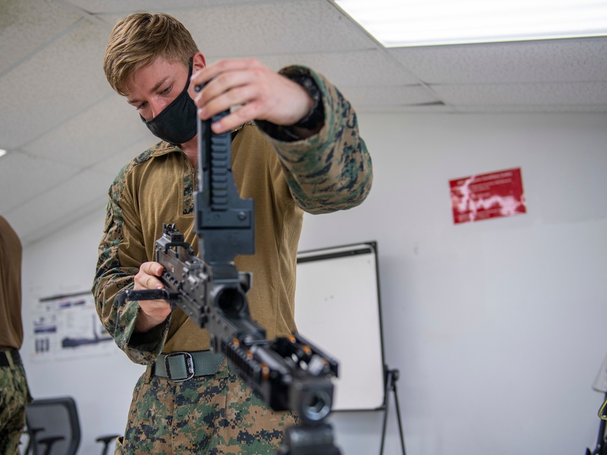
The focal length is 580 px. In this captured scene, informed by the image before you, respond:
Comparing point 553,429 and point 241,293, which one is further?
point 553,429

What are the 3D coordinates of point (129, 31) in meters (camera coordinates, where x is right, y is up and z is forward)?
(-0.35, 0.39, 1.16)

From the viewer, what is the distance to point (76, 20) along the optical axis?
8.19 feet

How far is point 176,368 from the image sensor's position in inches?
42.4

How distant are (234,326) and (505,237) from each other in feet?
9.86

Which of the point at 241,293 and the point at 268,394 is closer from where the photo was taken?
the point at 268,394

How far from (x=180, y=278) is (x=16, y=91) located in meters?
2.54

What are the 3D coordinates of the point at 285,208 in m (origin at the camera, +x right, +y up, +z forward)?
(-0.03, 0.04, 1.13)

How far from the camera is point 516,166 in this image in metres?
3.33

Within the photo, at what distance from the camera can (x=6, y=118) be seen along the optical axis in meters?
3.14

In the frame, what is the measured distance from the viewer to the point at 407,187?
12.3 feet

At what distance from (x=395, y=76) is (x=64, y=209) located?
9.81 ft

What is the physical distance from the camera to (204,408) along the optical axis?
105cm

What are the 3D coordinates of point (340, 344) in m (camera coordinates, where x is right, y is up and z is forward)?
(0.24, -0.76, 3.75)

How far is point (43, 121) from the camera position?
129 inches

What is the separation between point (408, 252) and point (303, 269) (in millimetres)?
755

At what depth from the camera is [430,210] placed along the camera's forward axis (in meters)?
3.63

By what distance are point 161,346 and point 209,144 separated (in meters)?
0.47

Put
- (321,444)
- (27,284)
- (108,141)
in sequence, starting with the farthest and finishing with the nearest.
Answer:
(27,284)
(108,141)
(321,444)

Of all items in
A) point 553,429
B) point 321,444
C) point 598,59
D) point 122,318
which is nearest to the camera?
point 321,444

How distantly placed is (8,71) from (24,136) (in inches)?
29.0

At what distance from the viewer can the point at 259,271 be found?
1100mm

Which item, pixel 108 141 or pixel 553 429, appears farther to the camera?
pixel 108 141
